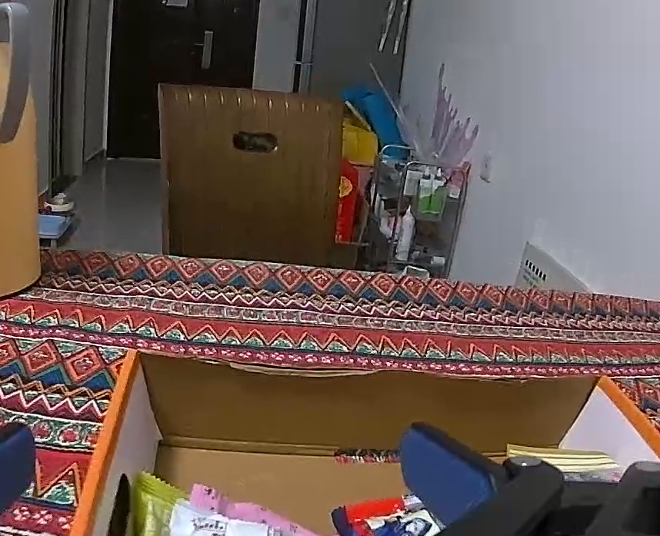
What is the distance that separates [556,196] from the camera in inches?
58.99

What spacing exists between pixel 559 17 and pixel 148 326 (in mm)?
1492

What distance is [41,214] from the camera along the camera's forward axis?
2.626 metres

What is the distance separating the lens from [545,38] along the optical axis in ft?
5.077

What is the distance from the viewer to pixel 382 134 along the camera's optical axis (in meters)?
2.658

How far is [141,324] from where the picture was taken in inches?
19.23

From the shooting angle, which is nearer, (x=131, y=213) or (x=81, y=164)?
(x=131, y=213)

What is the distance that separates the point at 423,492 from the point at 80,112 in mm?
4187

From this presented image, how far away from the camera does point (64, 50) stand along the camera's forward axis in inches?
129.12

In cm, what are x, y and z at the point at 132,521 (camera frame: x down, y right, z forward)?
(12.5, -9.3, 25.0)

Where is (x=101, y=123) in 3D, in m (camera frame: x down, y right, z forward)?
(-1.221, -1.851, 4.393)

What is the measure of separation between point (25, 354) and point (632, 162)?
1256 millimetres

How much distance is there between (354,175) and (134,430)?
177.6 cm

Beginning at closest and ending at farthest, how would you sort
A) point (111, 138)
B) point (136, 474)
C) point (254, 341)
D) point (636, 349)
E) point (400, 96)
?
point (136, 474) → point (254, 341) → point (636, 349) → point (400, 96) → point (111, 138)

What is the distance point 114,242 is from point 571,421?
2.718 m

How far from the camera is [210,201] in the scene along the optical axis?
3.704 feet

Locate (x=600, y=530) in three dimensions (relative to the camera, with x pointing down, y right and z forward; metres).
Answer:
(0.040, 0.045, 0.077)

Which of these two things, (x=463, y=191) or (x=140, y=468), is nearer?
(x=140, y=468)

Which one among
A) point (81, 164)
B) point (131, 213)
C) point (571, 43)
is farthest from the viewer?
point (81, 164)

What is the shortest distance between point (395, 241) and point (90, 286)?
1.706 meters

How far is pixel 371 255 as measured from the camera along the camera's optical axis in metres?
2.187

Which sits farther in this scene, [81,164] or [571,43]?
[81,164]

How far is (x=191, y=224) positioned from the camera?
112.6 cm
